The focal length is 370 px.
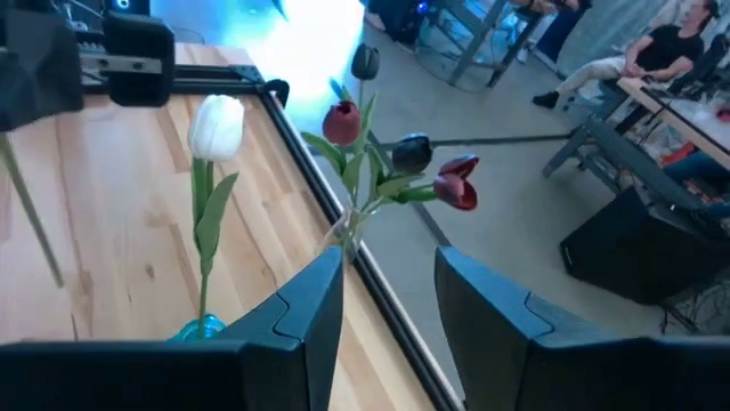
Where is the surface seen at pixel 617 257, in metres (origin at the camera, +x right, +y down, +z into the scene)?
(1.392, 0.299, 2.009)

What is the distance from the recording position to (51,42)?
0.679 feet

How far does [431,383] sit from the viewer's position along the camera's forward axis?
0.501 meters

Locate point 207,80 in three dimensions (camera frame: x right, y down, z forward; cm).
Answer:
(-31.0, -24.4, 73.8)

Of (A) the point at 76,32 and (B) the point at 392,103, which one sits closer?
(A) the point at 76,32

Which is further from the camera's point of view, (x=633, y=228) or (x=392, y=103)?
(x=392, y=103)

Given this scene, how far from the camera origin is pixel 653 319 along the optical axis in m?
2.176

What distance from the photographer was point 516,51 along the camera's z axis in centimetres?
340.0

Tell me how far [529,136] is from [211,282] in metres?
3.219

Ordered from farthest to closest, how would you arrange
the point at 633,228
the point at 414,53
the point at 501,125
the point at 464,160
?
the point at 414,53 > the point at 501,125 > the point at 633,228 > the point at 464,160

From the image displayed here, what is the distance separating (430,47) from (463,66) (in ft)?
1.812

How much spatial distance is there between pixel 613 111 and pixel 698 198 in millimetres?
727

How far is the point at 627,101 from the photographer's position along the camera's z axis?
2415mm

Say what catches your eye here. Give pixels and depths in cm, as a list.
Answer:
- white tulip (215, 127): 24.6 cm

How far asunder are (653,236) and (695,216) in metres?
0.269

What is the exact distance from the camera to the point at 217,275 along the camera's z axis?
0.501 meters

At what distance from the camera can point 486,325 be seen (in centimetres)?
7.4

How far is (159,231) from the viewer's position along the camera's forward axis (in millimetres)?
513
